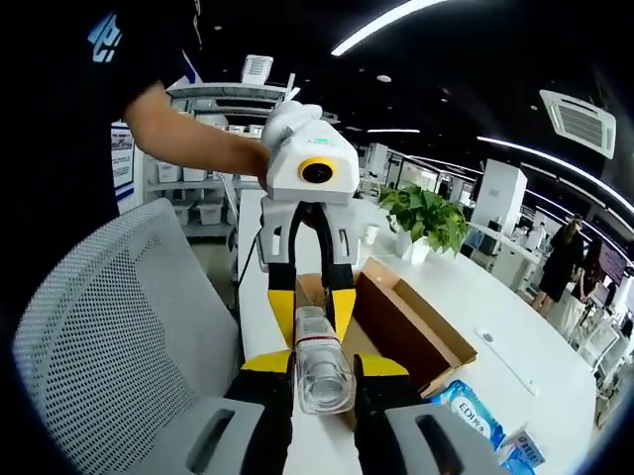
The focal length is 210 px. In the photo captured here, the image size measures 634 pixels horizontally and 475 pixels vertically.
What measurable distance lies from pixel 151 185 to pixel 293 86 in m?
3.305

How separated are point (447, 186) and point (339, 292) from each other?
21.329 ft

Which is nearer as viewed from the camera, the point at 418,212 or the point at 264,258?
the point at 264,258

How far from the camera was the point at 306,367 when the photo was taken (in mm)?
92

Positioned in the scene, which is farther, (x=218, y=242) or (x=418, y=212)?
(x=218, y=242)

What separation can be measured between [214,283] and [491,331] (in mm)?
1908

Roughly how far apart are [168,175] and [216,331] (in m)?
2.211

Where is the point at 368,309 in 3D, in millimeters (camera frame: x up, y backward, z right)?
(-118, -436, 94)

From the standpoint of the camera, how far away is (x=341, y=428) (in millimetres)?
222

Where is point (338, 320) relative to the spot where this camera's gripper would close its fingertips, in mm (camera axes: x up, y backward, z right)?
(3, -35, 0)

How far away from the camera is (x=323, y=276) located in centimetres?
18.8

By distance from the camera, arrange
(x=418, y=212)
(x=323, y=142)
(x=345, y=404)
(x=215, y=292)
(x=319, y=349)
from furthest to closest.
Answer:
(x=418, y=212) → (x=215, y=292) → (x=323, y=142) → (x=319, y=349) → (x=345, y=404)

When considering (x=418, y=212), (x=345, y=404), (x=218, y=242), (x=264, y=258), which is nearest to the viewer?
(x=345, y=404)

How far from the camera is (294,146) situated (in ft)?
0.422

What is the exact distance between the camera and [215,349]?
0.248 metres

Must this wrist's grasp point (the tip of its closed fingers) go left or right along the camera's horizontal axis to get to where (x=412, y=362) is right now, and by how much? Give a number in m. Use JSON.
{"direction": "right", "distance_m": 0.144}

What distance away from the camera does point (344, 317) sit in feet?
0.537

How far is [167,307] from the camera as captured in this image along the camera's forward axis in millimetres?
170

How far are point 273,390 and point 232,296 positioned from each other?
1.696 metres

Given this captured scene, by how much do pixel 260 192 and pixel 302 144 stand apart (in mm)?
1482

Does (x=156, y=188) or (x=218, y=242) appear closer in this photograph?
(x=156, y=188)

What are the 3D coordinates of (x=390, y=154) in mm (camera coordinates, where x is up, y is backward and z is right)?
(3079, -5700, 2039)

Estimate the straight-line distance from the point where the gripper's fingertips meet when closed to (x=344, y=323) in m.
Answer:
0.035

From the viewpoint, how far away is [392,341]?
1.186ft

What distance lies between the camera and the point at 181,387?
14.1 cm

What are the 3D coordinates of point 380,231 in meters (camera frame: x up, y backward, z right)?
(0.131, -1.122, 0.311)

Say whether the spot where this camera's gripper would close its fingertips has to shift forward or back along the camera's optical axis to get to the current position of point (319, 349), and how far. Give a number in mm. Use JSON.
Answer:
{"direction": "back", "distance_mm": 22}
